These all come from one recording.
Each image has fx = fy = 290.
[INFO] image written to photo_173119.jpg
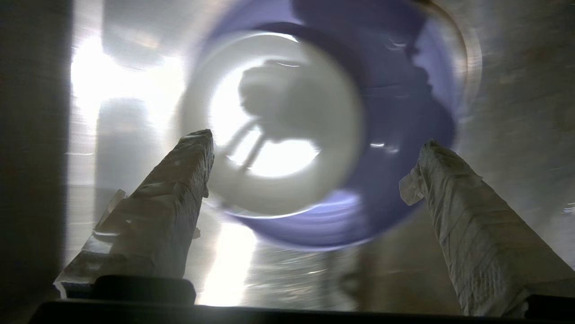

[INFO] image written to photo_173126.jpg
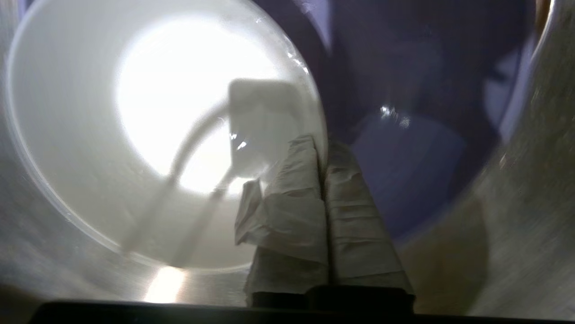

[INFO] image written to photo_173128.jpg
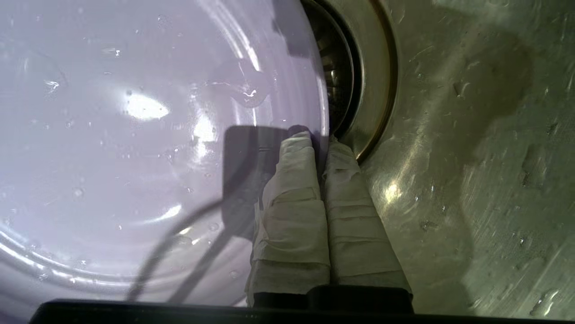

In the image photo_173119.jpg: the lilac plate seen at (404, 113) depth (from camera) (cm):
22.3
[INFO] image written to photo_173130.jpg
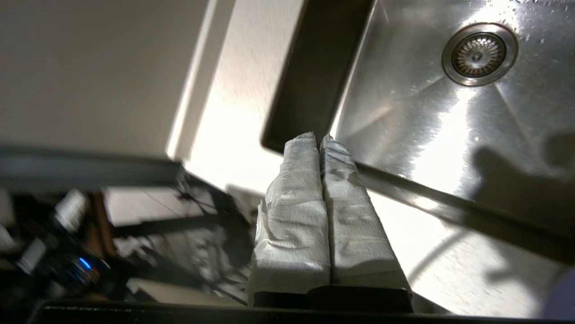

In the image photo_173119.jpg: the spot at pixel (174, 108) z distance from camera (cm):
22.0
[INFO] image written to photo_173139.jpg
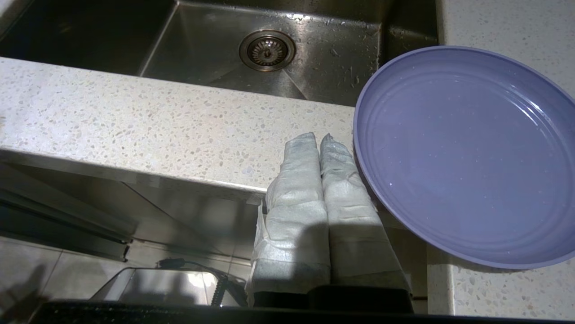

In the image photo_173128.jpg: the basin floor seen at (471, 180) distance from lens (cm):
15.2
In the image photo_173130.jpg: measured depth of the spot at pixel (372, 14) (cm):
61.4
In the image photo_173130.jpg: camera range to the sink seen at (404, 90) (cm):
58.5
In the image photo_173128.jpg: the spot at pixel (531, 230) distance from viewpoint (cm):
15.6
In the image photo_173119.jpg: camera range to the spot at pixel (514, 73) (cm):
21.3
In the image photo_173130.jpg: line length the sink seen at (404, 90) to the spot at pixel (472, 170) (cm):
20.1
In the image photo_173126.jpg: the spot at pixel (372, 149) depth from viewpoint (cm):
15.6
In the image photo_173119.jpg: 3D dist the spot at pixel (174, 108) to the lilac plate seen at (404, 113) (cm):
17.5
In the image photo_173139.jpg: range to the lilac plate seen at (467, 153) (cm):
24.8
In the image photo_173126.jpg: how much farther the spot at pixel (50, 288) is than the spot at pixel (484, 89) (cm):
7.1
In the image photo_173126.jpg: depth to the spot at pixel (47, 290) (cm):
21.0
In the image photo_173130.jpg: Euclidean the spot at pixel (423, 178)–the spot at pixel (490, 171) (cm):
11.1
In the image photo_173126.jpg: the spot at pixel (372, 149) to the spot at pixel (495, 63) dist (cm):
6.8
